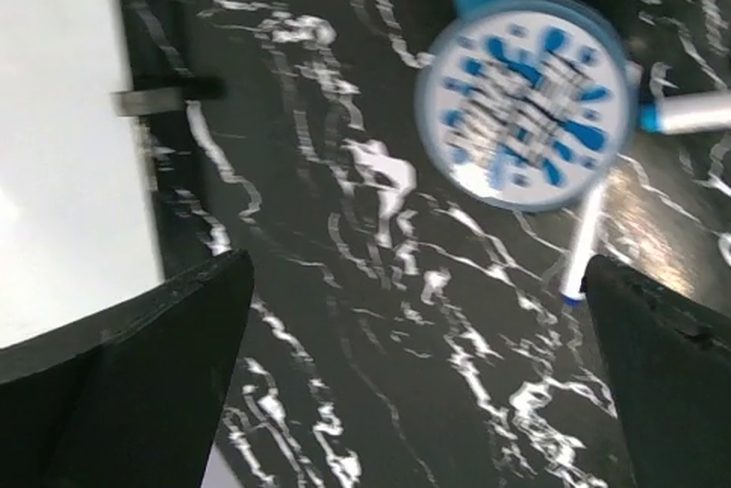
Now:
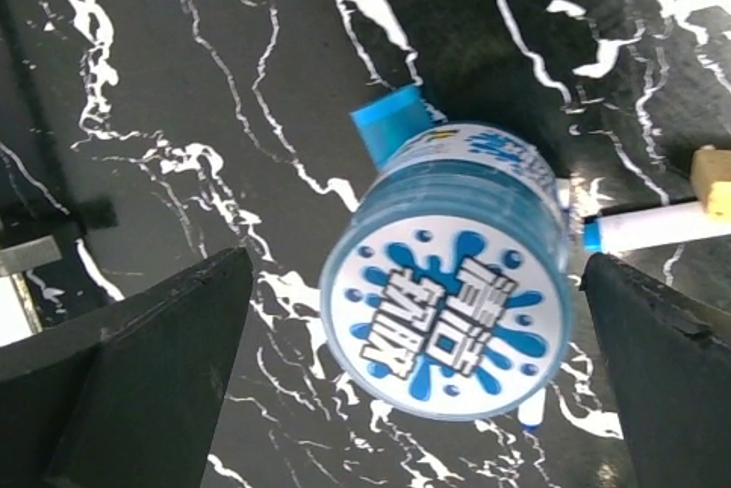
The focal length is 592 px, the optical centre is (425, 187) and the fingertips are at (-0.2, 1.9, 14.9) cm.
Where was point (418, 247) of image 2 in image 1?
[510, 41]
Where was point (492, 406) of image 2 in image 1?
[553, 197]
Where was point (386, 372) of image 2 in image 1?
[467, 159]
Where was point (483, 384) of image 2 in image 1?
[548, 175]
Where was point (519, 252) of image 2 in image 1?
[595, 50]
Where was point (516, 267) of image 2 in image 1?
[591, 64]
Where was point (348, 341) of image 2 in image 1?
[438, 128]
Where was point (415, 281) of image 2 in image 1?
[503, 73]
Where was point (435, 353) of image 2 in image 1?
[511, 143]
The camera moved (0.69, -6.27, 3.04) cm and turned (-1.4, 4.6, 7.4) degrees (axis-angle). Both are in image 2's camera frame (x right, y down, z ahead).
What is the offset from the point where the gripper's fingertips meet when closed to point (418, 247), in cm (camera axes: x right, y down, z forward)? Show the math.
In image 1: (510, 41)
Lens distortion: small
Without the rotation = (510, 41) rotated by (1.4, -4.6, -7.4) degrees = (442, 20)
Shift in y = 20 - 247 = -227 px
Pixels from centre = 20 - 187 = -167 px
Depth = (focal length * move down - pixels from centre * move ahead) / shift = (592 * (-6.27) - (-167) * 3.04) / (-227) = (-3711.84 - (-507.68)) / (-227) = -3204.16 / (-227) = 14.1 cm
Right of the camera = (x - centre x) * depth / focal length = (418 - 425) * 14.1 / 592 = -0.2 cm
Down from the camera = (y - centre y) * depth / focal length = (247 - 187) * 14.1 / 592 = 1.4 cm
Offset = (right, down, depth) - fingertips = (-0.2, 1.4, 14.1) - (-0.2, 1.9, 14.9) = (0.0, -0.5, -0.8) cm
Is that point where the fingertips would close? yes
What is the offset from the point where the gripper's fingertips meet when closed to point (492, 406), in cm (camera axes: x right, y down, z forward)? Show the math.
In image 1: (553, 197)
Lens distortion: small
Without the rotation = (553, 197) rotated by (1.4, -4.6, -7.4) degrees = (503, 169)
Shift in y = 169 - 406 = -237 px
Pixels from centre = 169 - 187 = -18 px
Depth = (focal length * move down - pixels from centre * move ahead) / shift = (592 * (-6.27) - (-18) * 3.04) / (-237) = (-3711.84 - (-54.72)) / (-237) = -3657.12 / (-237) = 15.4 cm
Right of the camera = (x - centre x) * depth / focal length = (492 - 425) * 15.4 / 592 = 1.7 cm
Down from the camera = (y - centre y) * depth / focal length = (406 - 187) * 15.4 / 592 = 5.7 cm
Offset = (right, down, depth) - fingertips = (1.7, 5.7, 15.4) - (-0.2, 1.9, 14.9) = (1.9, 3.8, 0.5) cm
Is that point where the fingertips would close? no
